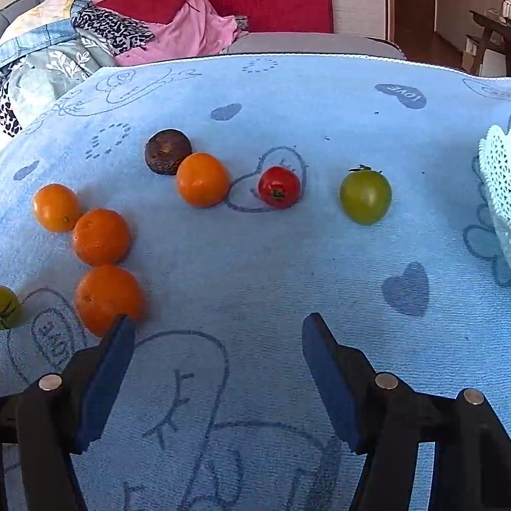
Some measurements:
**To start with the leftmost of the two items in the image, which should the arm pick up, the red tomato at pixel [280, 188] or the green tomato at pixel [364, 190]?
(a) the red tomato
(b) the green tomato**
a

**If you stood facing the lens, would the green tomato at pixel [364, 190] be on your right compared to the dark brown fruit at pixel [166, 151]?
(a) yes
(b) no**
b

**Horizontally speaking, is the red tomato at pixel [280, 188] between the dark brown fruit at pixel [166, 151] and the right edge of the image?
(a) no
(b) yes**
b

